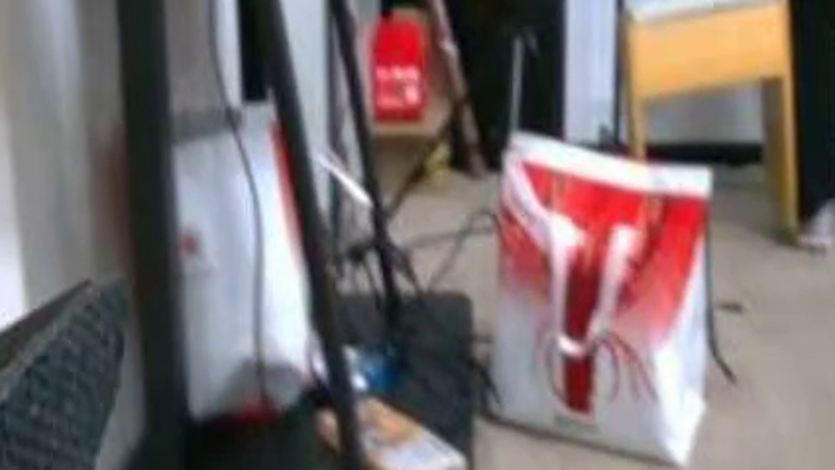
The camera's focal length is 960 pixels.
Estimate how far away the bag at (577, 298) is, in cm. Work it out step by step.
True size: about 28.0 cm
Opposite edges: (499, 294), (705, 305)
Size in the image = sqrt((705 - 499)^2 + (305 - 294)^2) = 206 px
Depth = focal length * true size / size in the image = 960 * 28.0 / 206 = 130.5 cm
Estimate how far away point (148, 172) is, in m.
0.985
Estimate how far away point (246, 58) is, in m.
1.306
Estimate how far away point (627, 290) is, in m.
1.251
